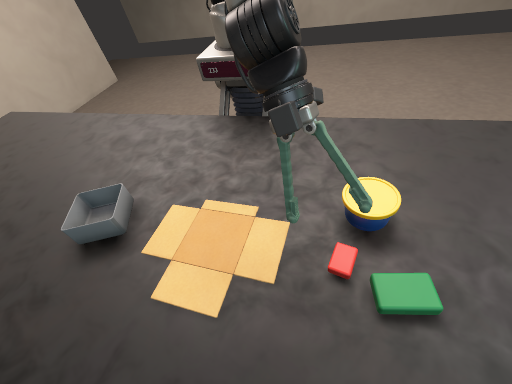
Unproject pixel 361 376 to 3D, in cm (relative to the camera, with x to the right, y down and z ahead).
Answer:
(14.6, 25.5, 35.1)

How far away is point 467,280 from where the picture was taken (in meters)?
0.413

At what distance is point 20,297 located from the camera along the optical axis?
526 mm

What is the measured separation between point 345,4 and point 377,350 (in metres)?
4.672

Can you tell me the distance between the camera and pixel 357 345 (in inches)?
14.80

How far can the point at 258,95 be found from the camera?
3.216 feet

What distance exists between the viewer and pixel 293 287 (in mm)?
450

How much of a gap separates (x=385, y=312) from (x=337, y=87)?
260.5 centimetres

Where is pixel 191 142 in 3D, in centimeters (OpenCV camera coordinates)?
(-21.0, -16.2, 82.8)

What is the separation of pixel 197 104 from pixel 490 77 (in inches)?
110.29

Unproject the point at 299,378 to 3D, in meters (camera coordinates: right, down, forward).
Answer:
(0.062, 0.264, 0.360)

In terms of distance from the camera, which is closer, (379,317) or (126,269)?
(379,317)

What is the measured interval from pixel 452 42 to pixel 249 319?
3.837 m

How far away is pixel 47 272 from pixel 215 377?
449mm

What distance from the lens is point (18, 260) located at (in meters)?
0.596

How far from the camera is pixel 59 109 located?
10.150 ft

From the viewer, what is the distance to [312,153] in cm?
69.4

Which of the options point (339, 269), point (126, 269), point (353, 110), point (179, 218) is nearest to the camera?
point (339, 269)

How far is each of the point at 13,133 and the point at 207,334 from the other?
1288mm

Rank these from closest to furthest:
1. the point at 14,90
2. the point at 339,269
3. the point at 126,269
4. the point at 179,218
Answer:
1. the point at 339,269
2. the point at 126,269
3. the point at 179,218
4. the point at 14,90

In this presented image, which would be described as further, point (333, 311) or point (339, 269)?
point (339, 269)

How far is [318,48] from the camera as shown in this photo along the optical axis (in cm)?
341.2

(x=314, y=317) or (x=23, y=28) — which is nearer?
(x=314, y=317)
